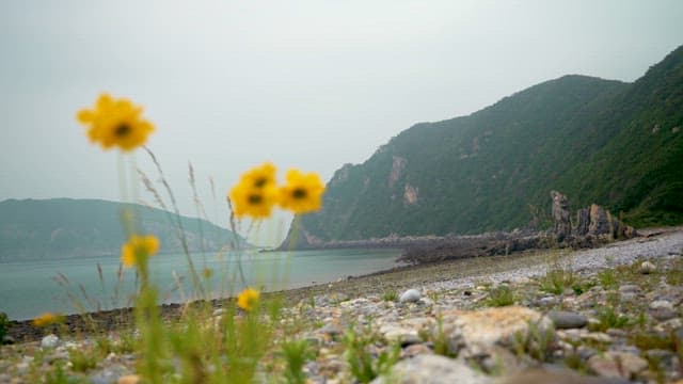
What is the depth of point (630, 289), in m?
7.061
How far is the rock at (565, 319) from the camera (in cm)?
450.4
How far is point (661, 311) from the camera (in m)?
5.084
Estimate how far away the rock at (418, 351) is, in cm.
385.5
